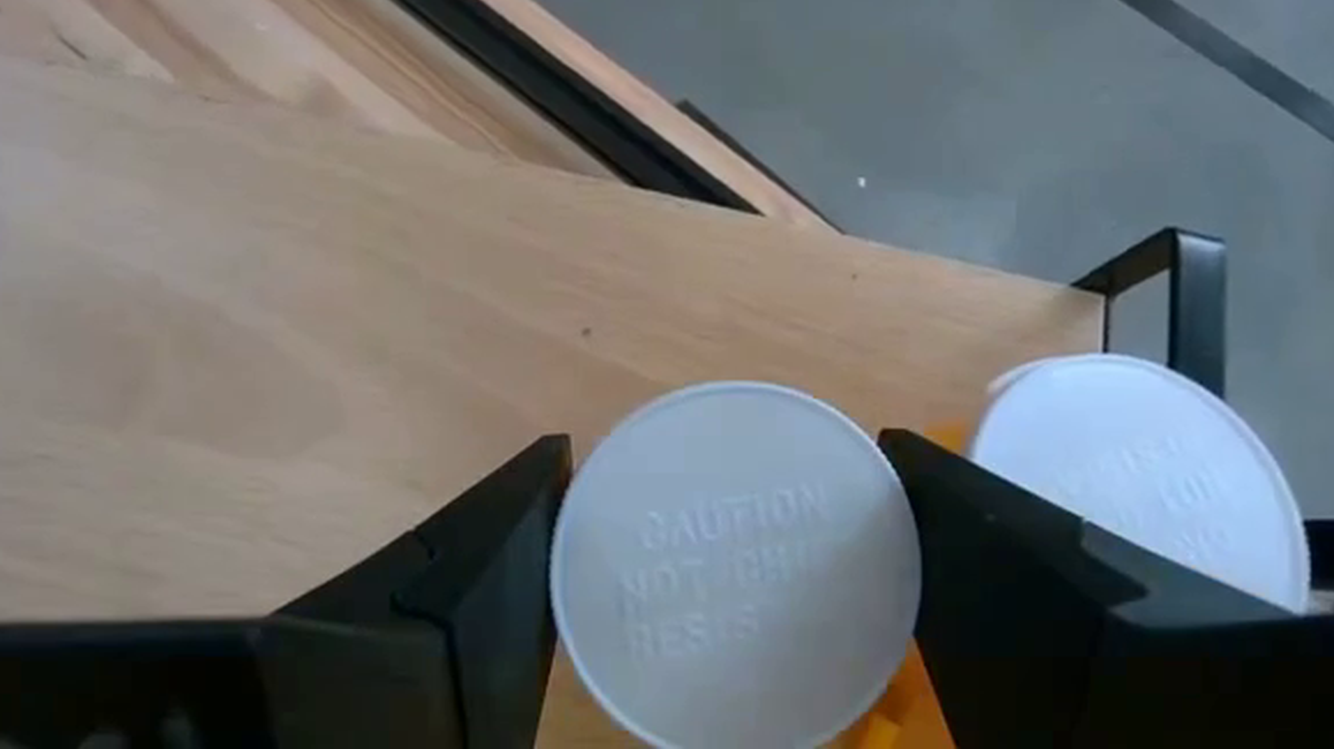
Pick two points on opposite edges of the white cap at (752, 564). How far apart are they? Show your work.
Real size ≈ 4.3 cm
Edges: (551, 564), (918, 564)
Apparent size = 918 − 551 = 367 px
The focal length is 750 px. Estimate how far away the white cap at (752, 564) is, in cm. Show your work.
Depth = focal length × real size / apparent size = 750 × 4.3 / 367 = 8.8 cm
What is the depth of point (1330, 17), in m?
1.48
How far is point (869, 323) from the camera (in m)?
0.17
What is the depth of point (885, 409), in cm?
16.1
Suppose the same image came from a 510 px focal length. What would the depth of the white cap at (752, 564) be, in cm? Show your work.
Depth = focal length × real size / apparent size = 510 × 4.3 / 367 = 6.0 cm
